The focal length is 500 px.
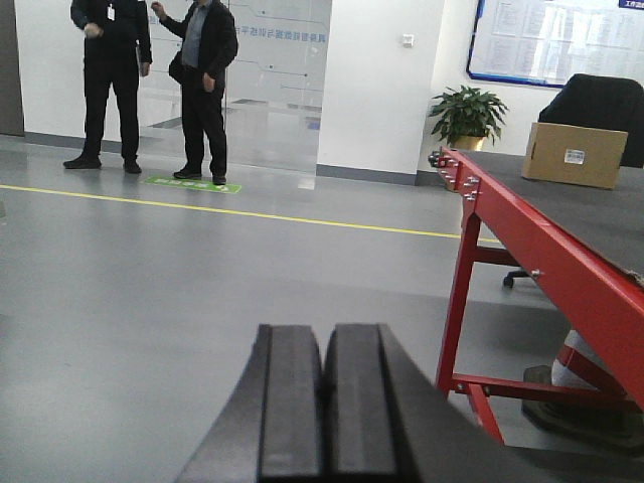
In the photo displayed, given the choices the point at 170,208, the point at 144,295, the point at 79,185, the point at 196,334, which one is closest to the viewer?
the point at 196,334

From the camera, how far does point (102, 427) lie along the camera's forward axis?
54.23 inches

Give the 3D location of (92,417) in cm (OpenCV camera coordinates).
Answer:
(-64.9, 54.0, 141.1)

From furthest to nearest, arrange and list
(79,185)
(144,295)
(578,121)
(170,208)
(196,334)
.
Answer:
1. (79,185)
2. (170,208)
3. (578,121)
4. (144,295)
5. (196,334)

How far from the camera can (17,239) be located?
99.33 inches

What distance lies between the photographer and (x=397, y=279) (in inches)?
99.19

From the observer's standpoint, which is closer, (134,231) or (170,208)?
(134,231)

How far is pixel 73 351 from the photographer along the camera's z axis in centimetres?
168.2

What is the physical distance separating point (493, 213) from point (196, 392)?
102.7 cm

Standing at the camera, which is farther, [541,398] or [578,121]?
[578,121]

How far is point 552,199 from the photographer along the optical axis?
3.708 feet

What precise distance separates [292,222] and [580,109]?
1.741 meters

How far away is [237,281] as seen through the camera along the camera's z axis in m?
2.307

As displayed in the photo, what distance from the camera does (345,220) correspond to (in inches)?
131.98

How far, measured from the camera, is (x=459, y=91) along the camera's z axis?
14.790 ft

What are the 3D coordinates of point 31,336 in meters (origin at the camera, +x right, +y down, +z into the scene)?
(-1.013, 0.387, 1.745)

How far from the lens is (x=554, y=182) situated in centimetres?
136.1

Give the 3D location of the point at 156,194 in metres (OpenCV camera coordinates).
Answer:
(-1.168, -0.216, 3.503)

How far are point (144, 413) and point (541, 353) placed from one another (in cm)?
148.2

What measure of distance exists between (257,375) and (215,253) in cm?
256.9

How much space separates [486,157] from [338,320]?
86.7 centimetres

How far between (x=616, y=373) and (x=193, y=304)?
1.742 m

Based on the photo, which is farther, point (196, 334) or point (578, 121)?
point (578, 121)
